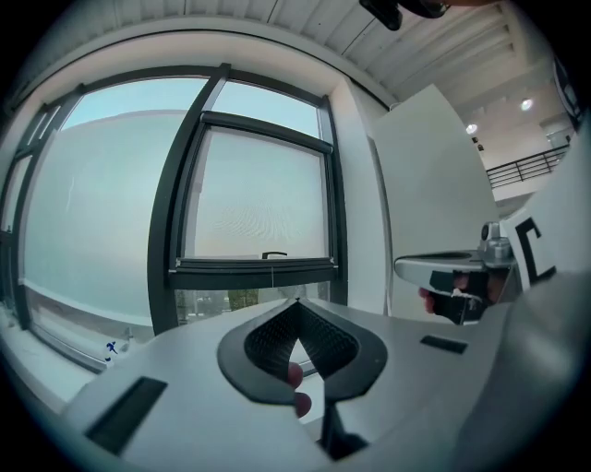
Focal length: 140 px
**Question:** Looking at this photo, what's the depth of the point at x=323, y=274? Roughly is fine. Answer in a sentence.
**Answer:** The point at x=323, y=274 appears at a camera distance of 75 cm.

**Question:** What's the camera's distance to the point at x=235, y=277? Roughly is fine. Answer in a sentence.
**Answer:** Relative to the camera, the point at x=235, y=277 sits at a depth of 56 cm.

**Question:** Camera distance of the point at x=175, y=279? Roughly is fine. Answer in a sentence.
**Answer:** Relative to the camera, the point at x=175, y=279 sits at a depth of 45 cm.

